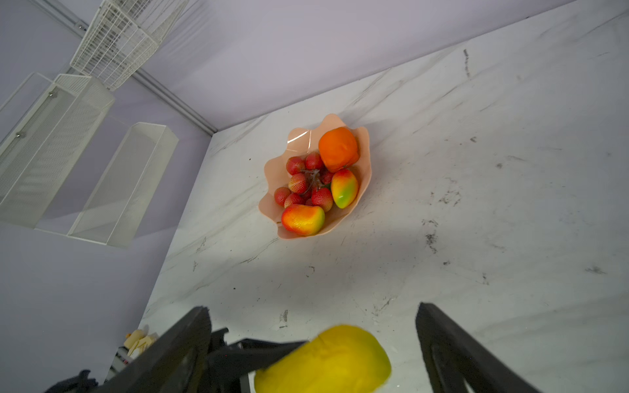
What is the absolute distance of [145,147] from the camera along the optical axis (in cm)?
69.2

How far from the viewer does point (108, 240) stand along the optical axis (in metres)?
0.504

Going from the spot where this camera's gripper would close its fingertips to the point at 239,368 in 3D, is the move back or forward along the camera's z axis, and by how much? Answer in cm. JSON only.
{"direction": "forward", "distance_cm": 8.1}

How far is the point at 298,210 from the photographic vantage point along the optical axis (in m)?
0.370

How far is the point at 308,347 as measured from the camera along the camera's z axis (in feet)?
0.548

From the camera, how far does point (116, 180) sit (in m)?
0.631

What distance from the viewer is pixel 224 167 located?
73.5 centimetres

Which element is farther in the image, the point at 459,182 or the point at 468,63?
the point at 468,63

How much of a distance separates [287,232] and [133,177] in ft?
1.849

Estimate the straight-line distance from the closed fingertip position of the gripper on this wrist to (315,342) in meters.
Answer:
0.093

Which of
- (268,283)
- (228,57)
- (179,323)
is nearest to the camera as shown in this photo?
(179,323)

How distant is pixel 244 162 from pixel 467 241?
58.1cm

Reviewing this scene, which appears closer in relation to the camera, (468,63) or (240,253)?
(468,63)

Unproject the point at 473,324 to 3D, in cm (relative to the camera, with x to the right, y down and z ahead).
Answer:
(19.9, 15.3, 26.9)

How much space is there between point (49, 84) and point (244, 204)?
54.1cm

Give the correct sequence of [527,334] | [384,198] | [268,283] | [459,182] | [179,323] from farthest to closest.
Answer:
[268,283] > [384,198] > [459,182] > [527,334] > [179,323]

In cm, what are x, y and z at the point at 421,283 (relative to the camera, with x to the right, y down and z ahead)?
(15.8, 12.4, 31.4)

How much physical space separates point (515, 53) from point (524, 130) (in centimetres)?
15.0

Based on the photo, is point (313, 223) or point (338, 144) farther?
point (338, 144)

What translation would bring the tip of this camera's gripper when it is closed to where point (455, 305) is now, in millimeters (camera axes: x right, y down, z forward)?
(189, 90, 191)

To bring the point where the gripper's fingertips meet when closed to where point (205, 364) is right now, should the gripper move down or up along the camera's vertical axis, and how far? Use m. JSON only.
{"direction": "down", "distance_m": 0.078}

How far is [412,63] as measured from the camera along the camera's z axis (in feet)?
1.594

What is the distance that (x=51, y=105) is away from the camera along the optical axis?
524 mm

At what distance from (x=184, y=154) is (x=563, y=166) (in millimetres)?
977

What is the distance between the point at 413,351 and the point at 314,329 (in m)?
0.152

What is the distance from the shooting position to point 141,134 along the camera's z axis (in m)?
0.680

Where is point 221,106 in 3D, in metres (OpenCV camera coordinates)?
(-0.318, -0.279, 0.790)
